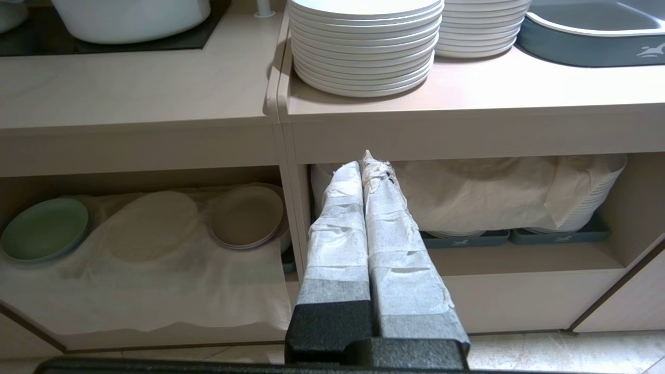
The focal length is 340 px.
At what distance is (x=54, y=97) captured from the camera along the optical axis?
0.547m

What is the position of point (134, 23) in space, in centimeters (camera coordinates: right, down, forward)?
(-40.1, -33.5, 67.1)

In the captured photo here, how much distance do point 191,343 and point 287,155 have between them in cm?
86.9

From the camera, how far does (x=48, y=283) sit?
0.818 metres

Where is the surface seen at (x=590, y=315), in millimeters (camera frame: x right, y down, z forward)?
(785, 385, 1011)

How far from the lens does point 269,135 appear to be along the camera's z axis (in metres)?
0.514

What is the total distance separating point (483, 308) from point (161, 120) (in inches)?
36.95

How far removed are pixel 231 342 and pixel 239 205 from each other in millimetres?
491

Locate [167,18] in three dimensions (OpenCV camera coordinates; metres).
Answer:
(-0.346, -0.357, 0.695)

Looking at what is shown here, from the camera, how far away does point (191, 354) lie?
3.591ft

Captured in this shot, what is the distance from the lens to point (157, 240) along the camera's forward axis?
0.861m

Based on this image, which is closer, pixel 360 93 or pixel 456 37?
pixel 360 93

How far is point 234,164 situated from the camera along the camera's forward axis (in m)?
0.563

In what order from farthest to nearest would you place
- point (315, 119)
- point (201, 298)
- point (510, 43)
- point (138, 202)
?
1. point (138, 202)
2. point (201, 298)
3. point (510, 43)
4. point (315, 119)

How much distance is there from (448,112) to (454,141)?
0.060 metres

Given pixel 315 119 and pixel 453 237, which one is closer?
pixel 315 119

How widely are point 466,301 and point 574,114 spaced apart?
0.595 metres

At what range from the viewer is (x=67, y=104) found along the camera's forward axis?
529mm

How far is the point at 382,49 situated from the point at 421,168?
36.7cm

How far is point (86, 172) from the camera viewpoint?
564 millimetres

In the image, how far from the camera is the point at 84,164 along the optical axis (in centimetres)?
54.8

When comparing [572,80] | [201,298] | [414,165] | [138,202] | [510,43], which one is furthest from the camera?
[138,202]

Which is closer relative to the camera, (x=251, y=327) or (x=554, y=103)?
(x=554, y=103)
